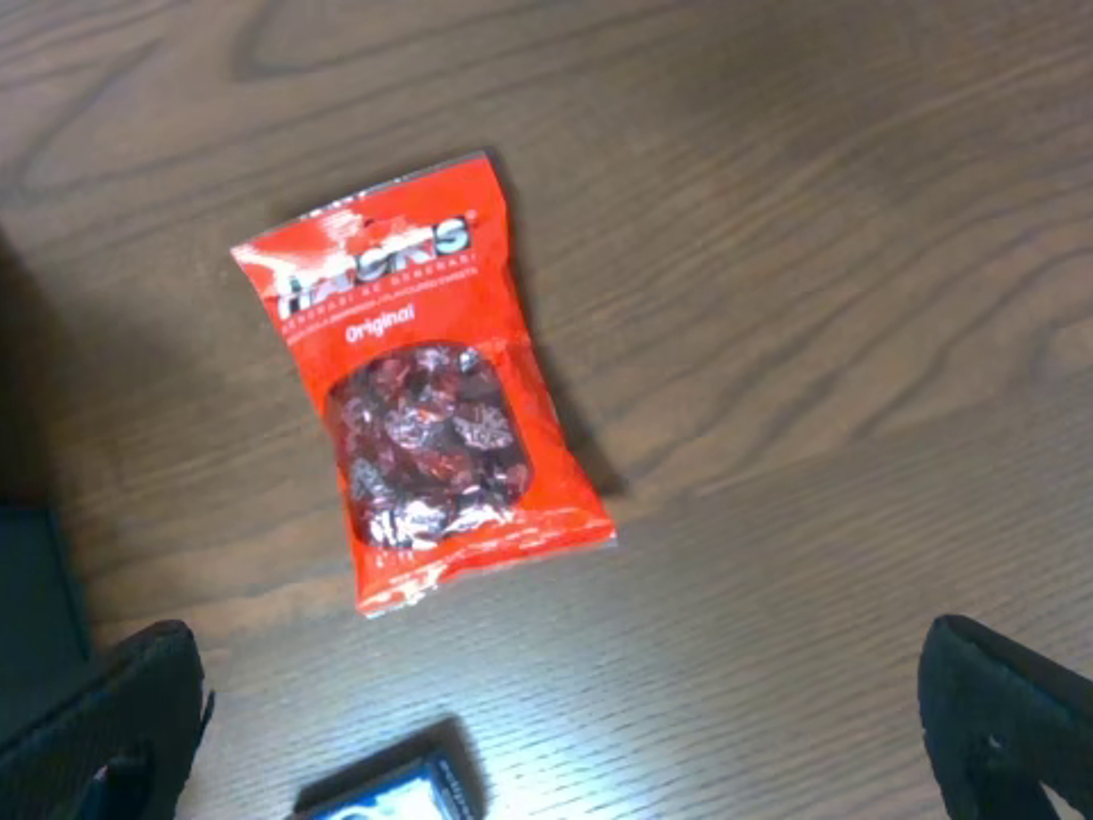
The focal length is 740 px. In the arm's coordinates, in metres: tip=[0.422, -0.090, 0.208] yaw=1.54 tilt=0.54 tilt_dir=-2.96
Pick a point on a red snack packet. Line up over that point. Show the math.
Red snack packet: pixel (381, 274)
Going straight down, the gripper lands at: (616, 542)
Gap right in the image: about -0.094 m
Gap up in the image: about 0.110 m
Image right, in the arm's axes = (cos(yaw), sin(yaw)) = (cos(1.54), sin(1.54)) = (0.031, 1.000)
Image up, in the arm's axes = (-sin(yaw), cos(yaw)) = (-1.000, 0.031)
Move = gap right * image right + gap up * image up = -0.094 * (0.031, 1.000) + 0.110 * (-1.000, 0.031) = (-0.113, -0.091) m
Target = tip + move = (0.422, -0.090) + (-0.113, -0.091) = (0.309, -0.181) m
Length of the move = sqrt((-0.113)^2 + (-0.091)^2) = 0.145 m
Lined up to begin with (within 0.02 m)? 0.145 >= 0.02, so no
